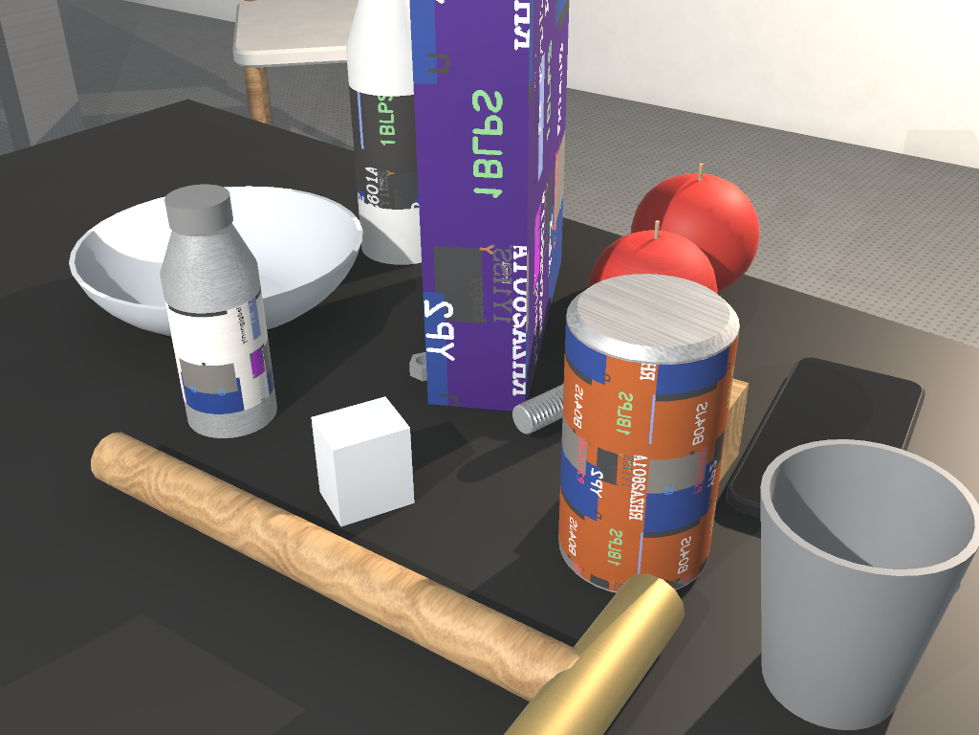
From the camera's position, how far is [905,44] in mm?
2582

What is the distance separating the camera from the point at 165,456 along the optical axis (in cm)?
49.2

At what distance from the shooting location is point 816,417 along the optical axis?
54.3 centimetres

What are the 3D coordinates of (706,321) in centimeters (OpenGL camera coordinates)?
(8.1, 1.7, -39.9)

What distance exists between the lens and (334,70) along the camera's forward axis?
3361 millimetres

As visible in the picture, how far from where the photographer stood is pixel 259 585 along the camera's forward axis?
45.5 cm

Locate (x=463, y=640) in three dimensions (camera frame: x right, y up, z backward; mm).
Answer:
(-10, -103, -400)

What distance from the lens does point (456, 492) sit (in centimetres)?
50.7

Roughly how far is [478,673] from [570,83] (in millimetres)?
2949

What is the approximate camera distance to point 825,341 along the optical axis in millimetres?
625

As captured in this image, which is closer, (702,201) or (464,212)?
(464,212)

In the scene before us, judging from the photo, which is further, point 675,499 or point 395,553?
point 395,553

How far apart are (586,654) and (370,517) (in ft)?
0.47

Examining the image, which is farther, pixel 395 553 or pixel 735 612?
pixel 395 553

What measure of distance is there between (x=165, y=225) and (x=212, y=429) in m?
0.21

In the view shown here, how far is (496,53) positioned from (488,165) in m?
0.05

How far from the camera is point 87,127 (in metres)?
2.92
